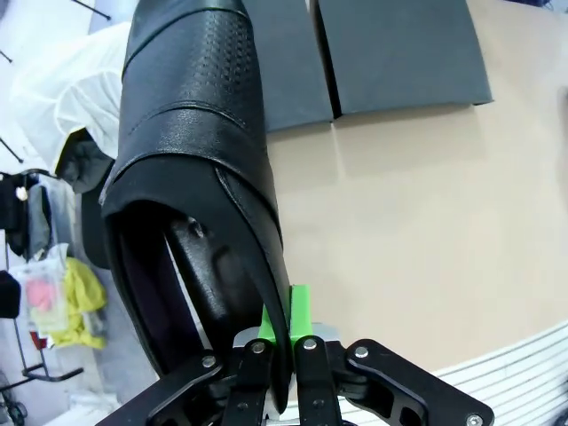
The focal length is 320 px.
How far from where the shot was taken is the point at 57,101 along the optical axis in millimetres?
681

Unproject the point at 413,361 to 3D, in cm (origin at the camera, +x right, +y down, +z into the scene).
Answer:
(16.8, 19.0, 38.3)

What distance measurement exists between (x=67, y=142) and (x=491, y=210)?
1.066 m

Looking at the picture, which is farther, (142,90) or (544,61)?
(544,61)

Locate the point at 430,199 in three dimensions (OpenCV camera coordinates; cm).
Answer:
(18.9, -2.8, 39.9)

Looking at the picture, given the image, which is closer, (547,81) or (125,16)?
(547,81)

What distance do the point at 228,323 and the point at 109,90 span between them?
0.814m

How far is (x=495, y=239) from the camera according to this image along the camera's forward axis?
1.274 ft

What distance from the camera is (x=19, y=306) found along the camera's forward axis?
1.045 metres

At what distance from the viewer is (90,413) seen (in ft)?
4.078

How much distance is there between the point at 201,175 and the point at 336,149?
1.097ft

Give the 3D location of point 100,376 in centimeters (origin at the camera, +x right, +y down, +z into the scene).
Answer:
(-96.0, 80.1, 131.7)

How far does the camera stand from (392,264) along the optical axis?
0.396 m

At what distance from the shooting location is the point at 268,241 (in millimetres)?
113

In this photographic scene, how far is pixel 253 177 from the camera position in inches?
4.47

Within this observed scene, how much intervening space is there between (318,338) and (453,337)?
0.367 m

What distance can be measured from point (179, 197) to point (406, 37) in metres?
0.368

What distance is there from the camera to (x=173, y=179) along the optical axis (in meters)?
0.100

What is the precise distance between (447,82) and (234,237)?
368 mm

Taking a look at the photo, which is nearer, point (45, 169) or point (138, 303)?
point (138, 303)

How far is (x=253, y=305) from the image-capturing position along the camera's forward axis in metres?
0.147

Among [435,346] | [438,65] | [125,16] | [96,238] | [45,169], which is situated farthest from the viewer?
[125,16]

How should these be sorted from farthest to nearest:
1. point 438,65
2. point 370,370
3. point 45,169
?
point 45,169
point 438,65
point 370,370
